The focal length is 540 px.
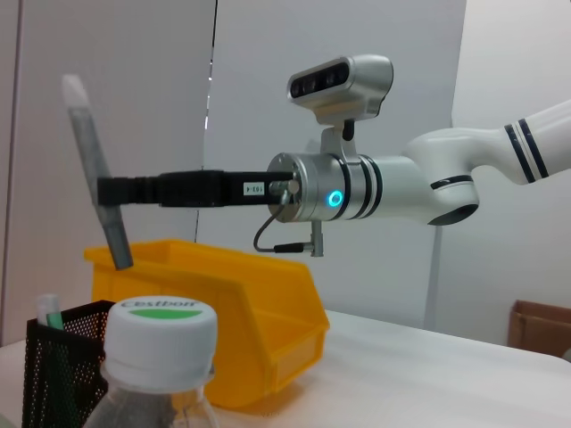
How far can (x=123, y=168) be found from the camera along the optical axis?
73.4 cm

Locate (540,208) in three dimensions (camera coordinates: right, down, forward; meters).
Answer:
(1.025, -0.033, 2.159)

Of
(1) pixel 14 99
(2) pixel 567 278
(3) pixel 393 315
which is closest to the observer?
(1) pixel 14 99

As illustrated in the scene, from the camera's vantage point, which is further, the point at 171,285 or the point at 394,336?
the point at 394,336

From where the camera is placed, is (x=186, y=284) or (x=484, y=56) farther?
(x=484, y=56)

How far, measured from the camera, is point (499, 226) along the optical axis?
87.13 inches

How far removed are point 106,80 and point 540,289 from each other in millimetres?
2002

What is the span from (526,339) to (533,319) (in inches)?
3.21

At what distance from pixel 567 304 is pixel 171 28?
6.459 ft

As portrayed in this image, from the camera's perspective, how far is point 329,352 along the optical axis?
0.673 metres

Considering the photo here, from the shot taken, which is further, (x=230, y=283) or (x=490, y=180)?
(x=490, y=180)

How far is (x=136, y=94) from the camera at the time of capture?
739 millimetres

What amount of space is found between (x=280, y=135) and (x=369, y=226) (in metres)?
0.208

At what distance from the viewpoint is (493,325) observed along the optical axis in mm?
2243

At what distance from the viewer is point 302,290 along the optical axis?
1.887 feet

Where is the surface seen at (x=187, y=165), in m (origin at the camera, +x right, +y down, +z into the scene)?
(-0.149, -0.083, 0.883)

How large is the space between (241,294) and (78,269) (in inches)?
12.06

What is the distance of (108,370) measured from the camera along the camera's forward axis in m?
0.156

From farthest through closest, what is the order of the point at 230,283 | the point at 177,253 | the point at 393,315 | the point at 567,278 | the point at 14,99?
the point at 567,278 > the point at 393,315 > the point at 177,253 > the point at 14,99 > the point at 230,283

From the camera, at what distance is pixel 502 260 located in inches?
87.17

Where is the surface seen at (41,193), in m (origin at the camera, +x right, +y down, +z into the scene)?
(-0.264, -0.026, 0.608)

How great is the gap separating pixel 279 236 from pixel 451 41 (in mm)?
400

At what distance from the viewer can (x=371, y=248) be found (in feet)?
2.846
